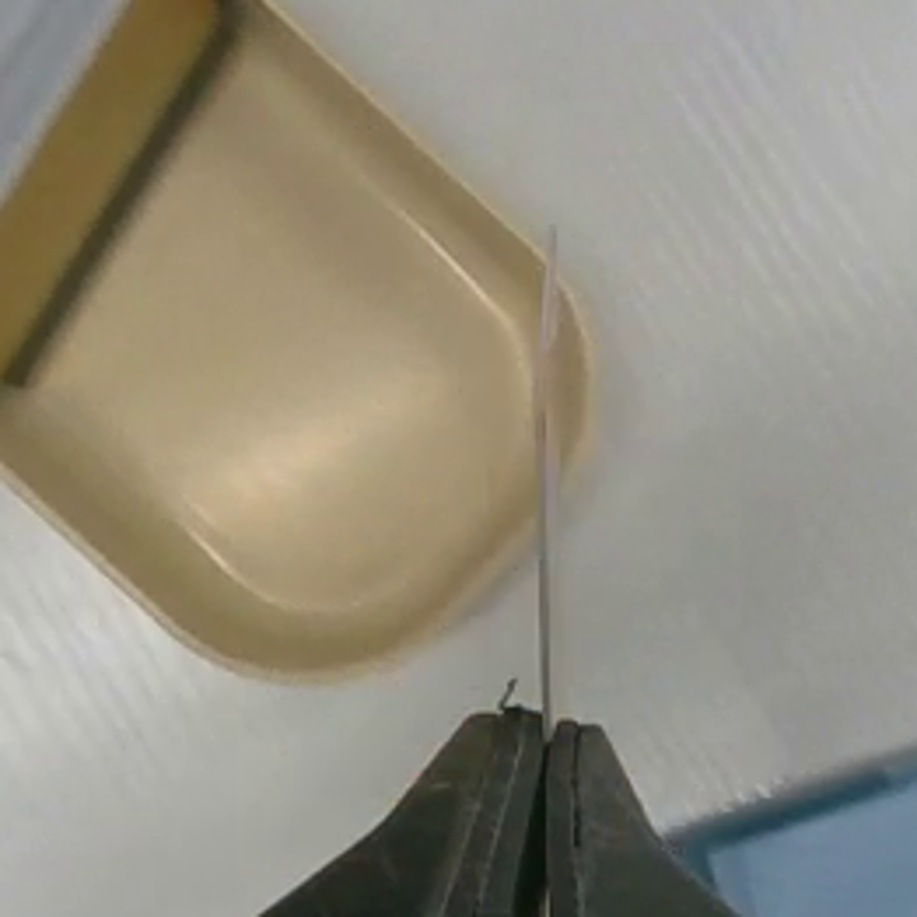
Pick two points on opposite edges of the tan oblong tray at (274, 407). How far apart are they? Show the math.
Physical size ≈ 11.0 cm
Edge pixels: (6, 478), (360, 91)
Apparent size = √((360 − 6)² + (478 − 91)²) = 524 px
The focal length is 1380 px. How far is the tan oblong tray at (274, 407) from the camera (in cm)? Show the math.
Distance = focal length × physical size / apparent size = 1380 × 11.0 / 524 = 29.0 cm
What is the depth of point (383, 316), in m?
0.304
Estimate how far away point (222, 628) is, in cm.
29.5
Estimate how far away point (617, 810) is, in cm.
11.0
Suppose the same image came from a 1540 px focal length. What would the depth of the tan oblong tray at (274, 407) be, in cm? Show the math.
Distance = focal length × physical size / apparent size = 1540 × 11.0 / 524 = 32.3 cm
